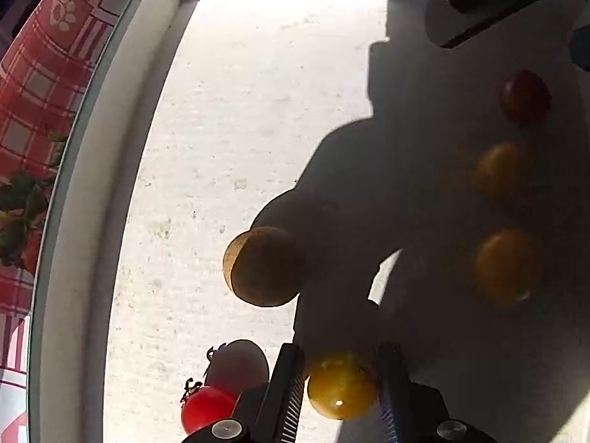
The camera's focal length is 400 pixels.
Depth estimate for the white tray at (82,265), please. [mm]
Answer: approx. 130 mm
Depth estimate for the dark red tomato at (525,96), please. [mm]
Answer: approx. 137 mm
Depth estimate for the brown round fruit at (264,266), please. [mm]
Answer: approx. 117 mm
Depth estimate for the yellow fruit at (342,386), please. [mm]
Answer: approx. 114 mm
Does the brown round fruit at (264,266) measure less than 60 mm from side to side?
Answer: yes
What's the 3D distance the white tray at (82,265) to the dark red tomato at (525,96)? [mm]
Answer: approx. 186 mm
